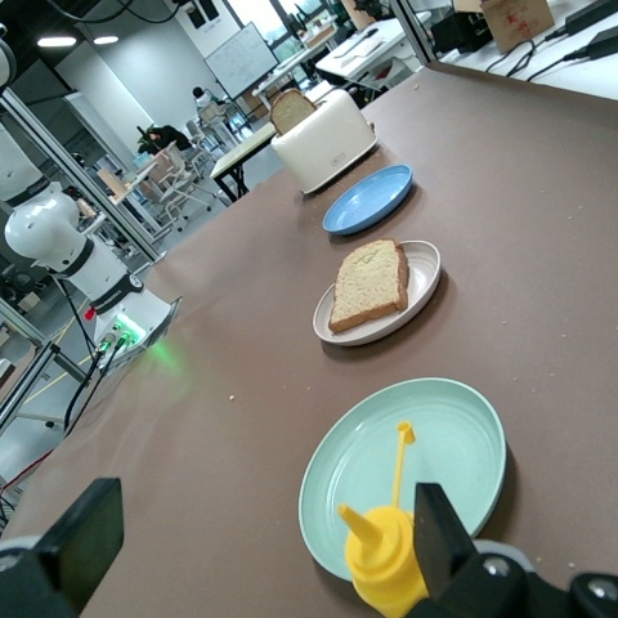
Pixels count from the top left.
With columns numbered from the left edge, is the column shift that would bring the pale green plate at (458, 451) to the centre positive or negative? Negative
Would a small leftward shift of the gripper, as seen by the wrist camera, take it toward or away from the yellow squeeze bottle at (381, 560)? Away from
